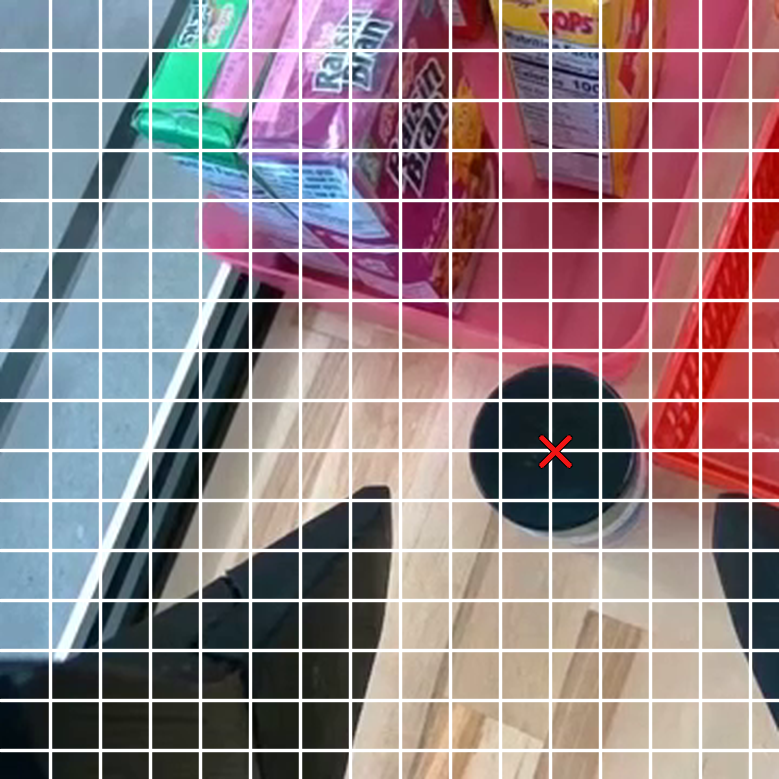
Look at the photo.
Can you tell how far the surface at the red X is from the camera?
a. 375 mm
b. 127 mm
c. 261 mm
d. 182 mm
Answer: d
